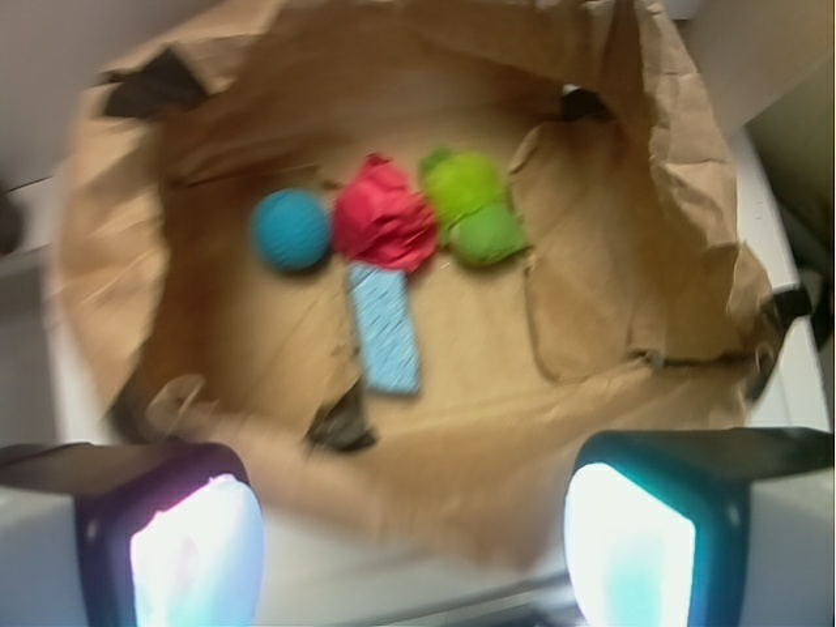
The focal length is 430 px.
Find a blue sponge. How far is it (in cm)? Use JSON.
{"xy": [379, 290], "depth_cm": 22.9}
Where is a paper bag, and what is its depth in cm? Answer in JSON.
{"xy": [625, 323], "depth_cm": 24.4}
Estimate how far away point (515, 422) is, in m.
0.236
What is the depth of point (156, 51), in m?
0.151
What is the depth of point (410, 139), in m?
0.259
